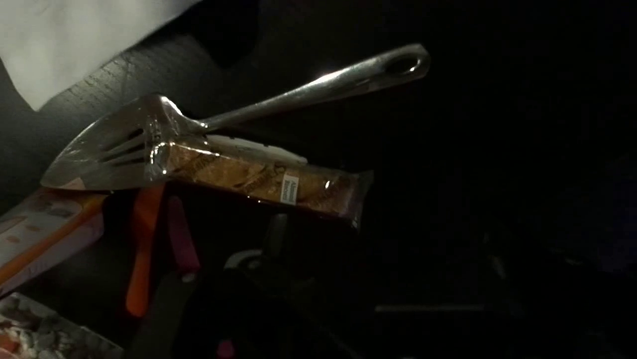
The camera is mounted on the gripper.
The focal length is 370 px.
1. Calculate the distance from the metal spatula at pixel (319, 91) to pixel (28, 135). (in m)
0.248m
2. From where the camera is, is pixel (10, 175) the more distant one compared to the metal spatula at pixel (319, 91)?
Yes
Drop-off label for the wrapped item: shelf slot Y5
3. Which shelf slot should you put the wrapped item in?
Y5
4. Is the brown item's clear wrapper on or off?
On
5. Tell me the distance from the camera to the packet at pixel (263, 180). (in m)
0.238m
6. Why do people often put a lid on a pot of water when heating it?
A lid traps heat so the water boils sooner.
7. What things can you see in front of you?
Slotted metal turner, clear-wrapped brown packet, orange and pink handles, white cloth or paper
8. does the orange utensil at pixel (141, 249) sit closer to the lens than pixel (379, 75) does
No
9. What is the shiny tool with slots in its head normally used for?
It is used for flipping and lifting food while cooking.
